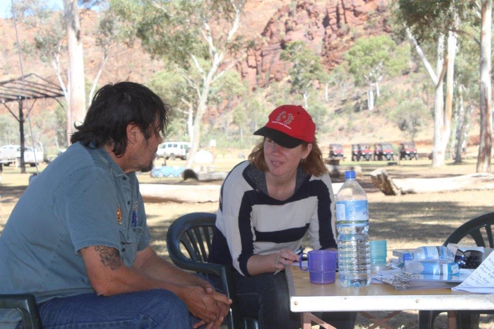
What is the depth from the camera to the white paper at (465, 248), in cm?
265.0
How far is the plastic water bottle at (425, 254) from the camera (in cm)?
250.4
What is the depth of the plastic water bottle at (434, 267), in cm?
236.3
